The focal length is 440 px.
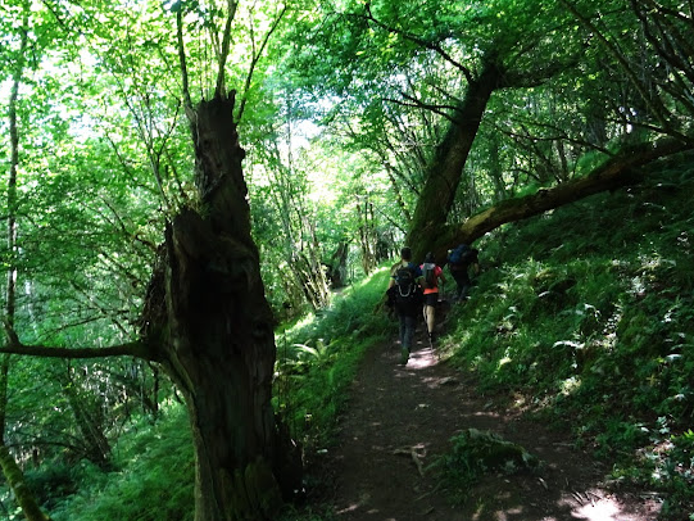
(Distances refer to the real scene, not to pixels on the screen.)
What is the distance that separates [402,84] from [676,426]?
452 inches

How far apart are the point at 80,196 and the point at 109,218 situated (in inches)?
63.2

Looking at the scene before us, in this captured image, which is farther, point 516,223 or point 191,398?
point 516,223

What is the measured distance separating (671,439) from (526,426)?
5.34 feet

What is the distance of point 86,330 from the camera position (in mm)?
14528

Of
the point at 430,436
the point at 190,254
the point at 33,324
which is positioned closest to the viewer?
the point at 190,254

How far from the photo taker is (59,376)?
8984 mm

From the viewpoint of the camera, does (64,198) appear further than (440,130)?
No

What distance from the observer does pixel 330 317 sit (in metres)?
13.3

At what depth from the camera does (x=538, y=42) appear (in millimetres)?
9124

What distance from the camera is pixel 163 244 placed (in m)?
4.74

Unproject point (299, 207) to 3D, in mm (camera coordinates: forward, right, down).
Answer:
(18465, -2003, -2260)

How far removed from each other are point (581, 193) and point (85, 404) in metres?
14.3

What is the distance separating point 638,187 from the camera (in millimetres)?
9776

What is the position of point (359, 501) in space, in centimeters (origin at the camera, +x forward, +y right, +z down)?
(482, 13, 256)

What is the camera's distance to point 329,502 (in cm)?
495

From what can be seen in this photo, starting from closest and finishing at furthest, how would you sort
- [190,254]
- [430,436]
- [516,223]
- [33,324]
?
[190,254], [430,436], [33,324], [516,223]

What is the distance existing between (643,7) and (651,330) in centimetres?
504

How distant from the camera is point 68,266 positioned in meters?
8.00

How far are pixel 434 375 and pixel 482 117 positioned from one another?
725 cm

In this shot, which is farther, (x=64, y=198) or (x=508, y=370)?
(x=64, y=198)

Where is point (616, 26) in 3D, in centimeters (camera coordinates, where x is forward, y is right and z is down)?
(762, 473, -412)

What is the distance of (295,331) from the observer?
14748mm
